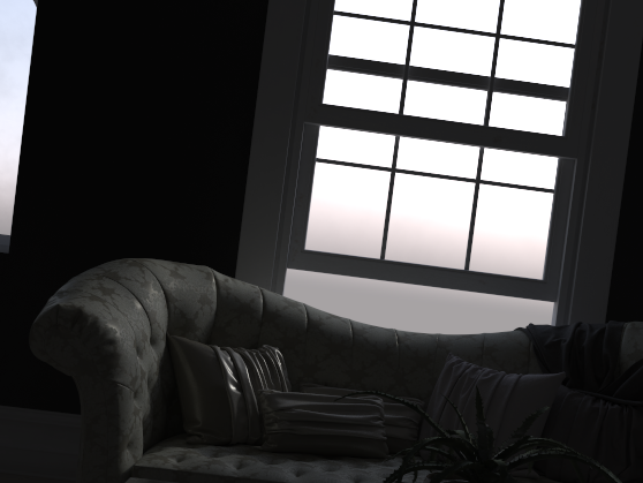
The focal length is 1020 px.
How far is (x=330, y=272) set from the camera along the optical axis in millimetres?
5095

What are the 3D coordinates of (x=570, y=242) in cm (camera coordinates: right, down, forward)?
(124, 0, 504)

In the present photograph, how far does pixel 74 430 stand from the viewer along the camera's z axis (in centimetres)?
510

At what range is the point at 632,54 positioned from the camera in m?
5.05

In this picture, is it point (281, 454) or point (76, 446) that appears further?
point (76, 446)

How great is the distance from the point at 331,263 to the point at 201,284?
93cm

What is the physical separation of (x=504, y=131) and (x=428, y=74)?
47 centimetres

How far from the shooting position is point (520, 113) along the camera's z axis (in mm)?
5096

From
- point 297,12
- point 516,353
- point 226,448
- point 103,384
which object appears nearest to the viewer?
point 103,384

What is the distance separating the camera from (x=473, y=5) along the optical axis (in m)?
5.13

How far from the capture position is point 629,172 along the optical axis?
5162mm

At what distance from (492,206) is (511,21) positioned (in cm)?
92

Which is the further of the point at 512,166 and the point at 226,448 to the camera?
the point at 512,166

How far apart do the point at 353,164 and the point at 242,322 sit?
1154mm

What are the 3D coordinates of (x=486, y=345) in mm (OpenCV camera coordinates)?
(740, 463, 4519)

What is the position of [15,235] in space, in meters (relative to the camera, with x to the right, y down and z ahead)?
(-1.51, -0.02, 5.18)

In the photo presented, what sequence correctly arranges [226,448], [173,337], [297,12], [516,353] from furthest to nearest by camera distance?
1. [297,12]
2. [516,353]
3. [173,337]
4. [226,448]

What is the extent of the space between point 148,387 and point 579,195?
2.39 metres

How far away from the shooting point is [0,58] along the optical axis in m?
5.57

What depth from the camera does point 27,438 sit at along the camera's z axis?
16.7 feet

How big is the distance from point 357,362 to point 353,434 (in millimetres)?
551

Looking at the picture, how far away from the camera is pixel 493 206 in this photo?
513 cm
